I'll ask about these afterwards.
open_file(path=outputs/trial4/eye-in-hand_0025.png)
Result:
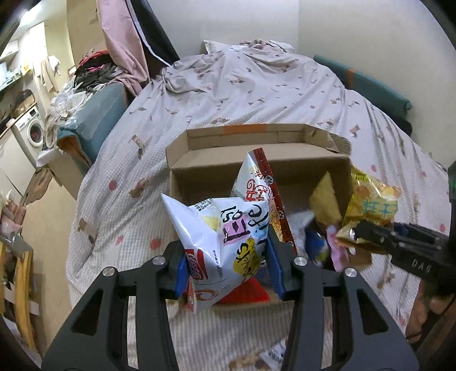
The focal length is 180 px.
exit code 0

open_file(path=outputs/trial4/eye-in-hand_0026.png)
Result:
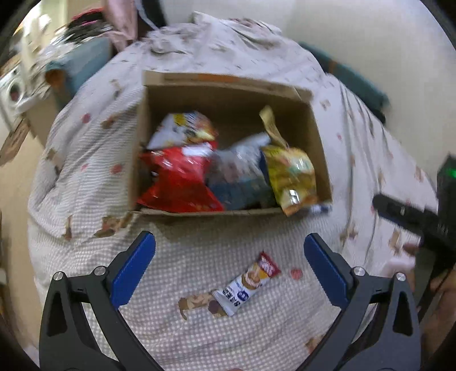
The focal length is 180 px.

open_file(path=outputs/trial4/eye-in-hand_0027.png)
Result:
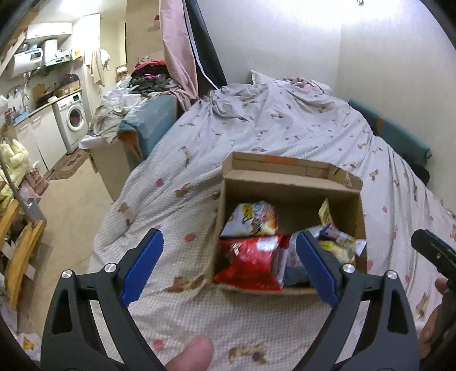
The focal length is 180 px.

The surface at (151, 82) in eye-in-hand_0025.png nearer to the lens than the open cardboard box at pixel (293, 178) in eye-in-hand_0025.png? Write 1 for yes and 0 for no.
0
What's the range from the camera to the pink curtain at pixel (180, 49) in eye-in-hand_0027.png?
87.9 cm
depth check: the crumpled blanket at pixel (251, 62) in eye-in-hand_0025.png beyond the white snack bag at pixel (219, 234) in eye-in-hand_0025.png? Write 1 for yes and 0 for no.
1
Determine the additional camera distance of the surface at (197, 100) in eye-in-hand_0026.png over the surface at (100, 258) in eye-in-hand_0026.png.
7.8 cm
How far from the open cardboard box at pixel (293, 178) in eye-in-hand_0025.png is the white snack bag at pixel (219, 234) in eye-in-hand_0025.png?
24.1 cm
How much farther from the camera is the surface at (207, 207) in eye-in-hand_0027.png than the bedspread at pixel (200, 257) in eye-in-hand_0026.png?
20.6 cm
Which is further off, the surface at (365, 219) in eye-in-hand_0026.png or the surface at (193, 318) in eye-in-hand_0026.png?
The surface at (365, 219) in eye-in-hand_0026.png
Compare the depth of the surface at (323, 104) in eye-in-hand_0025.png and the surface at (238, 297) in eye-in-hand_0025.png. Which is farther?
The surface at (323, 104) in eye-in-hand_0025.png
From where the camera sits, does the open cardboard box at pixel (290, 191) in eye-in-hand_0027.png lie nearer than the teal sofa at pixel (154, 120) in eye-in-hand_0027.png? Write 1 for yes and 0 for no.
1
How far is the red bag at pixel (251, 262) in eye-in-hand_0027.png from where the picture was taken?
22.4 cm
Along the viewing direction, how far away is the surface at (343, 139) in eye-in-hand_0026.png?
44.9 cm
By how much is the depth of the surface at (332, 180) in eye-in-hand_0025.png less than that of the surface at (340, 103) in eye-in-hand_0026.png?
26.0 cm
